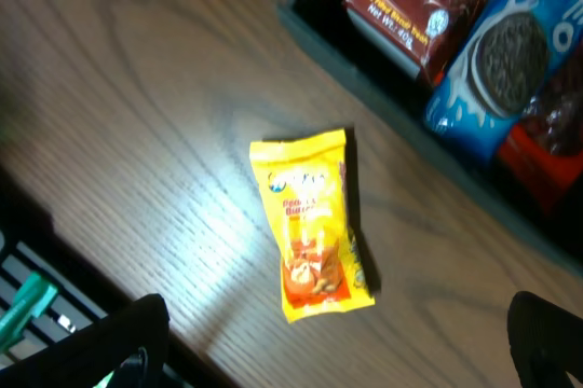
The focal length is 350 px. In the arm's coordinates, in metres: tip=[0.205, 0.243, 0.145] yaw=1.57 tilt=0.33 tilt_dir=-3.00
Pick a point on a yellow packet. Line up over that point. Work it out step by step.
Yellow packet: pixel (313, 225)
Spot straight below the gripper: (345, 224)
Offset right in the image: about -0.020 m
Offset up in the image: about -0.001 m
Image right, in the arm's axes = (cos(yaw), sin(yaw)) = (cos(1.57), sin(1.57)) = (0.001, 1.000)
Image up, in the arm's axes = (-sin(yaw), cos(yaw)) = (-1.000, 0.001)
Move = offset right * image right + offset up * image up = -0.020 * (0.001, 1.000) + (-0.001) * (-1.000, 0.001) = (0.001, -0.020) m
Target = tip + move = (0.205, 0.243) + (0.001, -0.020) = (0.206, 0.223) m
Distance to move = sqrt(0.001^2 + (-0.020)^2) = 0.02002 m
Already lined up (within 0.02 m)? 0.02002 >= 0.02, so no
